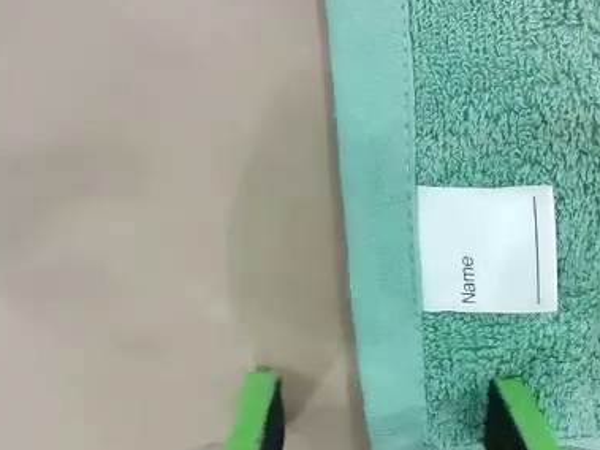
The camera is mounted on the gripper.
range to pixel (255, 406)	123 mm
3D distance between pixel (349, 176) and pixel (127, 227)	59 mm
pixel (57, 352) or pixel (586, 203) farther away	pixel (57, 352)
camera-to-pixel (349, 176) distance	131 mm
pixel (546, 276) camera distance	129 mm
